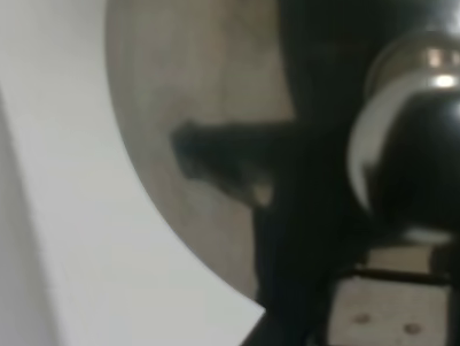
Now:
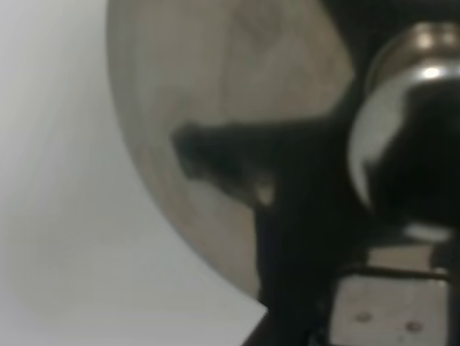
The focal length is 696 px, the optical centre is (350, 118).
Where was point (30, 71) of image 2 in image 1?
out of view
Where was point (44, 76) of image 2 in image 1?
out of view
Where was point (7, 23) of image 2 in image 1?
out of view
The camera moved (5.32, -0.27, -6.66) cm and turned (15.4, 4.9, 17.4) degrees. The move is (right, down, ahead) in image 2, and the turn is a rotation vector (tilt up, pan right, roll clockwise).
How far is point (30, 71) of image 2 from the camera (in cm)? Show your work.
Match in image 1: out of view, so can't triangulate
Depth by eye ≈ 29.3 cm
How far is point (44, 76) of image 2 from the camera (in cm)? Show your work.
Match in image 1: out of view, so can't triangulate
Depth by eye ≈ 29.2 cm
